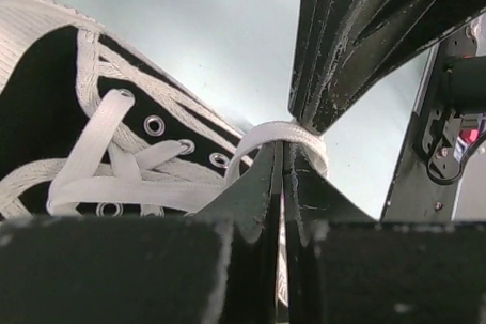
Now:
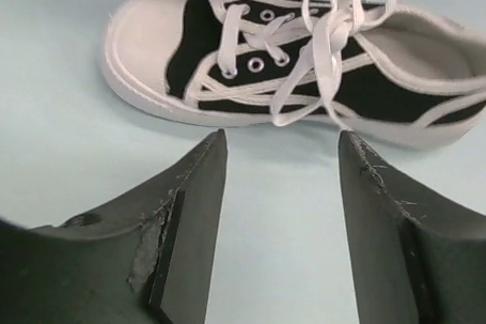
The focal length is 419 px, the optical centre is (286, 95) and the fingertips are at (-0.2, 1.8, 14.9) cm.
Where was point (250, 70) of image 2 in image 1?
[97, 213]
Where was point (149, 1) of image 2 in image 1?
out of view
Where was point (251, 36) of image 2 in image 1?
[119, 153]
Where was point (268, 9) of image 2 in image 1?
[159, 115]
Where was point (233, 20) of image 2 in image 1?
[107, 120]
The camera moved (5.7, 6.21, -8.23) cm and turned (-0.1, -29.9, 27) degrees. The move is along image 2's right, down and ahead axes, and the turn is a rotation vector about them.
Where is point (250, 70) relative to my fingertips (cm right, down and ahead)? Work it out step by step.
In image 1: (97, 213)
Lens distortion: small
Without the rotation = (97, 213) rotated by (0.1, 29.9, -27) degrees = (388, 225)
Parallax in y = 225 - 70 = 155 px
Pixels from centre = 225 - 95 = 130 px
Depth = (focal length * move down - pixels from centre * move ahead) / parallax = (419 * 6.21 - 130 * (-8.23)) / 155 = (2601.99 - (-1069.9)) / 155 = 3671.89 / 155 = 23.7 cm
Right of the camera = (x - centre x) * depth / focal length = (250 - 286) * 23.7 / 419 = -2.0 cm
Down from the camera = (y - centre y) * depth / focal length = (70 - 95) * 23.7 / 419 = -1.4 cm
From the fingertips = (right, down, depth) - fingertips = (-2.0, -1.4, 23.7) - (-0.2, 1.8, 14.9) = (-1.8, -3.2, 8.8) cm
Between the fingers? no
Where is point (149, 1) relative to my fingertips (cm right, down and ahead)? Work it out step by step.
In image 1: out of view, so can't triangulate
Depth by eye ~ 25.7 cm
Right of the camera = (x - centre x) * depth / focal length = (149 - 286) * 25.7 / 419 = -8.4 cm
Down from the camera = (y - centre y) * depth / focal length = (1 - 95) * 25.7 / 419 = -5.8 cm
From the fingertips = (right, down, depth) - fingertips = (-8.4, -5.8, 25.7) - (-0.2, 1.8, 14.9) = (-8.2, -7.6, 10.8) cm
Between the fingers? no
